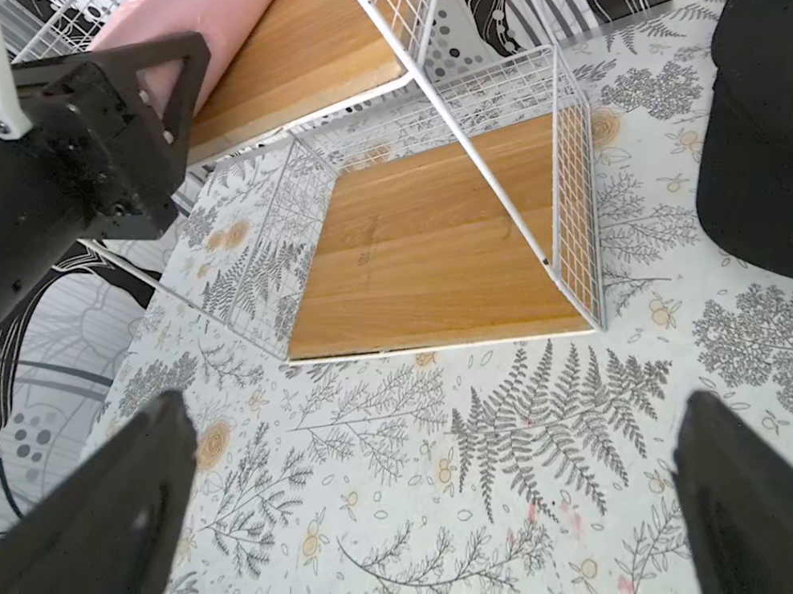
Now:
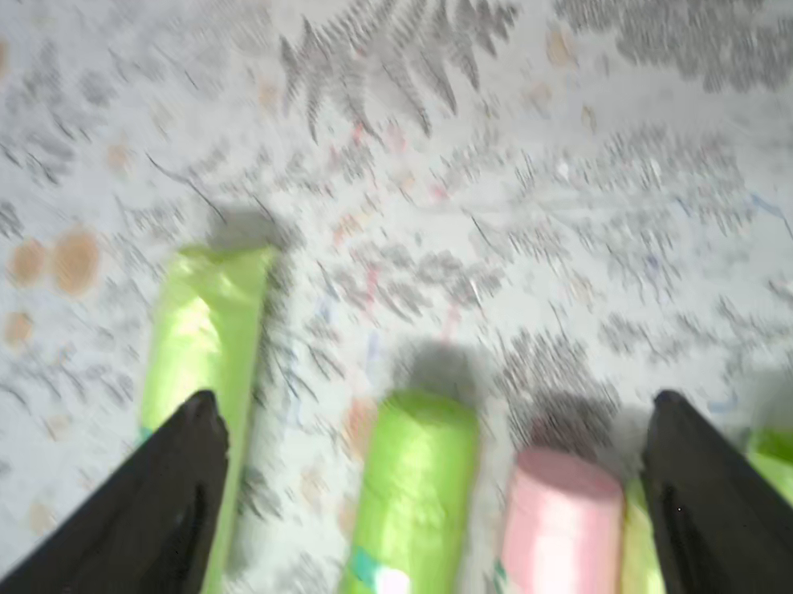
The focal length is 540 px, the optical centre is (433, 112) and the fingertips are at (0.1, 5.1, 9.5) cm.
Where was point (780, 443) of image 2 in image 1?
out of view
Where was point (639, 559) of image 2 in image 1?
out of view
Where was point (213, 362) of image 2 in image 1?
out of view
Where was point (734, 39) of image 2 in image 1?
out of view
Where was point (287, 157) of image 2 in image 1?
[467, 542]
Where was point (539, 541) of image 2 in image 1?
out of view
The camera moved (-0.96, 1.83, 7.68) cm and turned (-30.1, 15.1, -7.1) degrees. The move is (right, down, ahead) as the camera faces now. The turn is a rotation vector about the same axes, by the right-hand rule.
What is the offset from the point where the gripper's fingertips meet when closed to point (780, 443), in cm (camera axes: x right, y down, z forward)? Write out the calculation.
In image 1: out of view, so can't triangulate
Depth ≈ 23.0 cm
Right of the camera ≈ 14.8 cm
Down from the camera ≈ 13.2 cm
From the fingertips = (right, down, depth) - fingertips = (14.8, 13.2, 23.0) - (0.1, 5.1, 9.5) = (14.7, 8.1, 13.5) cm
Between the fingers? no
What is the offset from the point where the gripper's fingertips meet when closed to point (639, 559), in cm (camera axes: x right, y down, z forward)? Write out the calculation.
In image 1: out of view, so can't triangulate
Depth ≈ 20.8 cm
Right of the camera ≈ 7.9 cm
Down from the camera ≈ 16.1 cm
From the fingertips = (right, down, depth) - fingertips = (7.9, 16.1, 20.8) - (0.1, 5.1, 9.5) = (7.8, 11.0, 11.3) cm
Between the fingers? no
